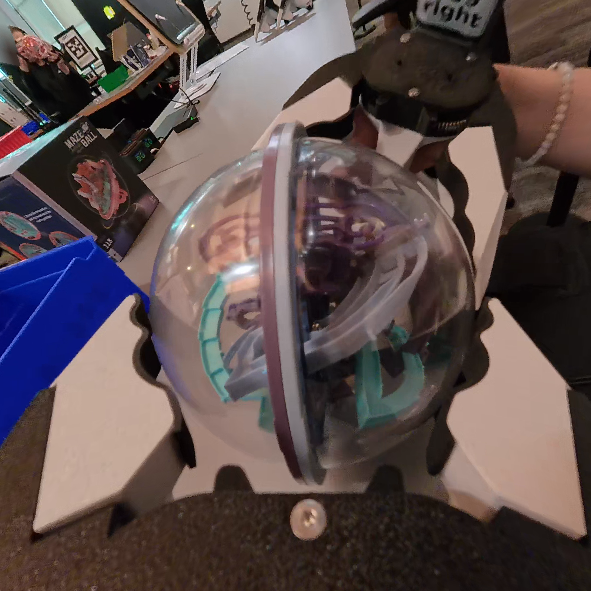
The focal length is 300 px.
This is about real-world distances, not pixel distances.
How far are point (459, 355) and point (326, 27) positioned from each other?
4.043 feet

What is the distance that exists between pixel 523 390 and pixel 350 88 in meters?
0.184

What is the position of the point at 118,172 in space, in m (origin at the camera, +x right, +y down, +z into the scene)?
(-0.302, -0.207, 0.548)

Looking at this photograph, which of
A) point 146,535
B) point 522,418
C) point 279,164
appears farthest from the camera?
point 279,164

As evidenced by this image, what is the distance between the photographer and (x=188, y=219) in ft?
0.392

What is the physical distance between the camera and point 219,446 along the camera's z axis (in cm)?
23.0

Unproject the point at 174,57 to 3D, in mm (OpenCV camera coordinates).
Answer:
(-1290, -2563, 3516)

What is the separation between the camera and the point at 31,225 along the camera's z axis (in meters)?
0.480

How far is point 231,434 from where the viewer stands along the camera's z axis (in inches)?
4.29

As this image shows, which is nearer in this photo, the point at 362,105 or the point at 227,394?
the point at 227,394

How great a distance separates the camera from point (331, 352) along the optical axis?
0.296 feet

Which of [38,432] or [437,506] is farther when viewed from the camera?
[38,432]

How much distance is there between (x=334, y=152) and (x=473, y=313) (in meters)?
0.084

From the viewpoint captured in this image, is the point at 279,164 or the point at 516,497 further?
the point at 279,164

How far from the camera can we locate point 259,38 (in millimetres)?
1423

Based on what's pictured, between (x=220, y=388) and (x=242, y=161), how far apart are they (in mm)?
88

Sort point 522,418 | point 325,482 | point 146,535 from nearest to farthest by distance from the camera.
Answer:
point 146,535 → point 522,418 → point 325,482

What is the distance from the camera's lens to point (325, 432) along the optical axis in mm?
97

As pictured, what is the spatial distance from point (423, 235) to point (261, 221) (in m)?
0.060

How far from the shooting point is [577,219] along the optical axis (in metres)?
0.716

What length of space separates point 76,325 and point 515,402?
353 millimetres

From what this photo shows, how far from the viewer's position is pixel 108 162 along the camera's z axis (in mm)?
534

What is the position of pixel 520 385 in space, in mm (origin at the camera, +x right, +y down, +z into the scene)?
(60, 24, 75)
